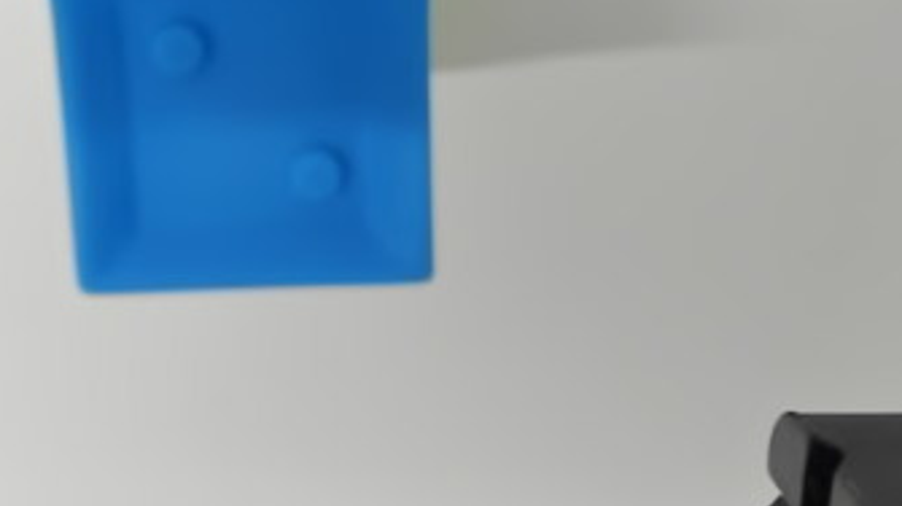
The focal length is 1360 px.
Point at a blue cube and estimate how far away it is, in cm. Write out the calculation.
Position in the image: (240, 17)
Opposite edges: (62, 86), (428, 73)
Apparent size = √((428 − 62)² + (86 − 73)²) = 366 px
Real size ≈ 5.2 cm
Depth = focal length × real size / apparent size = 1360 × 5.2 / 366 = 19.3 cm
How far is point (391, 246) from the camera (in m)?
0.200
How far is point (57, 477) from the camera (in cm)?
32.9
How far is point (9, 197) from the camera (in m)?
0.308
